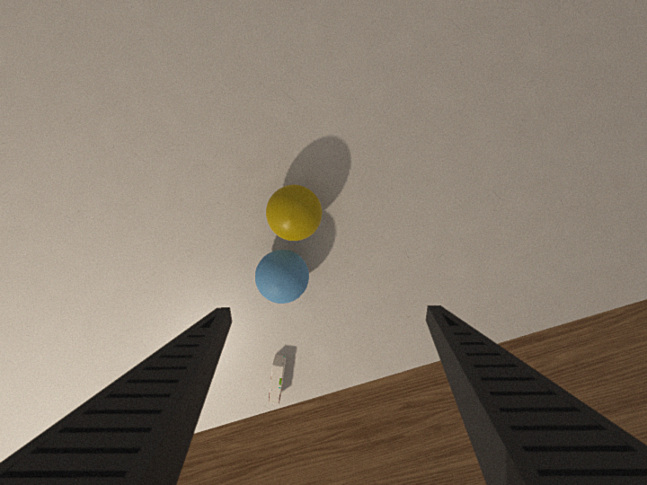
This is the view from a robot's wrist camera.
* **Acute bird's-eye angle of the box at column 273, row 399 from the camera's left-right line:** 82 deg
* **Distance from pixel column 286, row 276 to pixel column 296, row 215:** 62mm
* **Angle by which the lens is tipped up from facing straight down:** 16 deg
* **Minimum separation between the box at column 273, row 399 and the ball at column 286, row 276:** 87mm
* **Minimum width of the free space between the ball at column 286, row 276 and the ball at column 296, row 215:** 13mm
